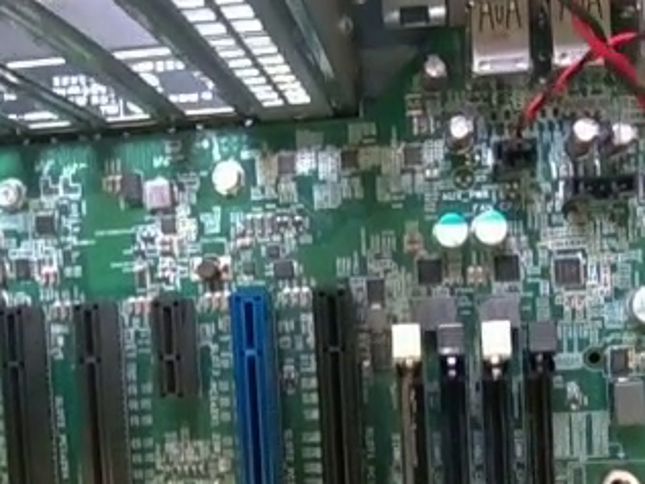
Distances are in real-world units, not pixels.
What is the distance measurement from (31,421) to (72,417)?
0.034 ft

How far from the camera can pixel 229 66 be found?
16.5 cm

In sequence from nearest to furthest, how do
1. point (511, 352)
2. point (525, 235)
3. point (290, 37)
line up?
point (290, 37)
point (511, 352)
point (525, 235)

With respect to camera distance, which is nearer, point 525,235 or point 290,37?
point 290,37

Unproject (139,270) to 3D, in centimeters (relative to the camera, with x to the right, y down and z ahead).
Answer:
(-4.7, 0.8, 21.1)

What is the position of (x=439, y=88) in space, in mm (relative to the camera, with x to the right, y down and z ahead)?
(29, -37, 201)

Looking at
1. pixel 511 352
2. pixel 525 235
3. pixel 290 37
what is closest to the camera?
pixel 290 37

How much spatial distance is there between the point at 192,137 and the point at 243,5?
8.3cm

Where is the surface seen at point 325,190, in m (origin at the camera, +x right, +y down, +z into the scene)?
(0.001, -0.012, 0.206)

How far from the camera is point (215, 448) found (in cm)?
20.5

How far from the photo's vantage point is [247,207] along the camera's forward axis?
0.209 metres

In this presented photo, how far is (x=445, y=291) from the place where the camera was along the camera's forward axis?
7.86 inches

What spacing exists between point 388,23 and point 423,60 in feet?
0.086

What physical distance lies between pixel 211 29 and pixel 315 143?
0.222ft

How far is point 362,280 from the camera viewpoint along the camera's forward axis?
0.666 feet

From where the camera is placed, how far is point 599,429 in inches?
7.52

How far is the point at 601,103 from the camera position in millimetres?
197

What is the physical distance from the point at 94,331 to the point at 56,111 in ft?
0.175

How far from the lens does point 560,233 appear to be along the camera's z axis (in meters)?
0.197

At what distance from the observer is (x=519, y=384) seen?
19.3 centimetres

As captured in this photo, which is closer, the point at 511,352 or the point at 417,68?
the point at 511,352

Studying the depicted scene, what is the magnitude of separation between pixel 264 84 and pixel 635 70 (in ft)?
0.272
